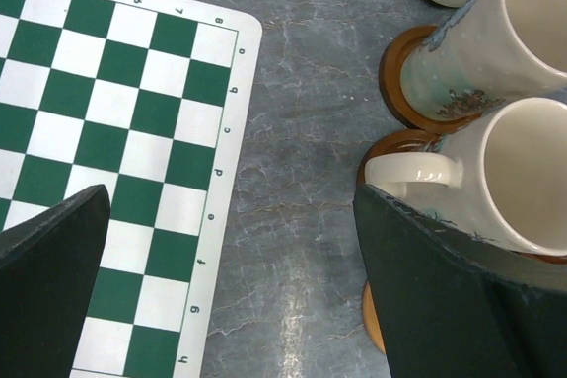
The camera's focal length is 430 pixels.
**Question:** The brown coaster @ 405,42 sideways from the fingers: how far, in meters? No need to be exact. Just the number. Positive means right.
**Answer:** 0.16

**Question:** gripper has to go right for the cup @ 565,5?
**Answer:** Yes

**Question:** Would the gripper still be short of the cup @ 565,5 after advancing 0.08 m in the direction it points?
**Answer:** Yes

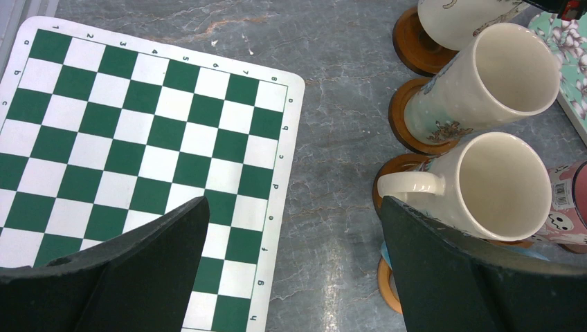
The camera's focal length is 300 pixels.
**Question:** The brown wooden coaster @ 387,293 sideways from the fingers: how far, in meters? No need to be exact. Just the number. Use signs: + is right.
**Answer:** 0.11

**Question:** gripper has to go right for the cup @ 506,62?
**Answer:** Yes

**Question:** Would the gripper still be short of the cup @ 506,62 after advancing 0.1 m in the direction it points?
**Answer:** Yes

